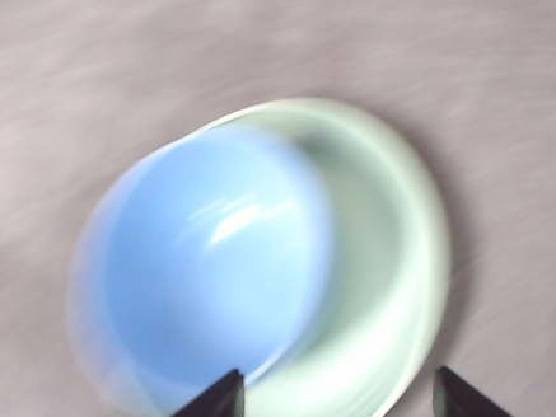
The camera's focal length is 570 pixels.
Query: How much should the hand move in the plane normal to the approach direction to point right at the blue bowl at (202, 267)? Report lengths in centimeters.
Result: left by 7.5 centimeters / down by 5.3 centimeters
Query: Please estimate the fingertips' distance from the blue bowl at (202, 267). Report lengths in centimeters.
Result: 21.3 centimeters
